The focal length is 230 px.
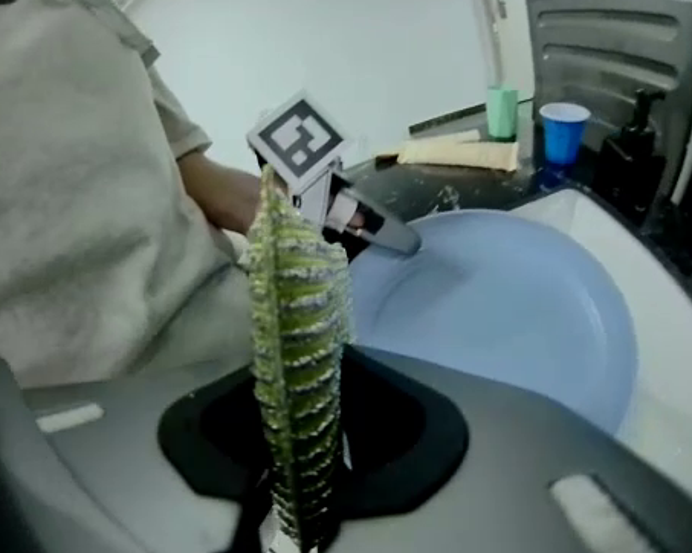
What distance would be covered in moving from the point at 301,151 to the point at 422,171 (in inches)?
11.54

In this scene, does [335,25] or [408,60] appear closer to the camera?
[335,25]

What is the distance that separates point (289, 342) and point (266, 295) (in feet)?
0.054

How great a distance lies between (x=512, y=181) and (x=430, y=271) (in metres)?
0.210

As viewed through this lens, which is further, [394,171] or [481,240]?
[394,171]

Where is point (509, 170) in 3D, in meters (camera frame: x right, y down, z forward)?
(0.255, -0.150, 0.293)

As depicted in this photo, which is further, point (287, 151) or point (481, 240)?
point (481, 240)

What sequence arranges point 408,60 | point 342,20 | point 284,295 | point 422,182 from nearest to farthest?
point 284,295 < point 422,182 < point 342,20 < point 408,60

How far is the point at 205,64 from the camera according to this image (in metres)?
1.211

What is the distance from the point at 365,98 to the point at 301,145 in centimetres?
205.8

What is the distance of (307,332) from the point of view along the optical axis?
0.241 feet

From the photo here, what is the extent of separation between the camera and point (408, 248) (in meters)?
0.227

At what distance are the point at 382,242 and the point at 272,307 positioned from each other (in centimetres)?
15.9

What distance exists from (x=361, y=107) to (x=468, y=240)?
80.43 inches

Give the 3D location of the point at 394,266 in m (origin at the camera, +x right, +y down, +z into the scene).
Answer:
(0.051, -0.010, 0.240)

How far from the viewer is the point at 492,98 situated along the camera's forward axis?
0.307m

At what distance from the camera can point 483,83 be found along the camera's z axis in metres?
1.502

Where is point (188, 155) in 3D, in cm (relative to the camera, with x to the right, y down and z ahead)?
(-16.8, -12.4, 18.9)

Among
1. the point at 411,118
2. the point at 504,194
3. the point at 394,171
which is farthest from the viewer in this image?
the point at 411,118

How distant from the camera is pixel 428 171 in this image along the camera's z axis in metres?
0.368

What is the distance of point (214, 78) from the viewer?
51.96 inches

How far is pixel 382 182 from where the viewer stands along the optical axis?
39.4cm

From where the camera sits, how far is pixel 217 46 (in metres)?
1.115
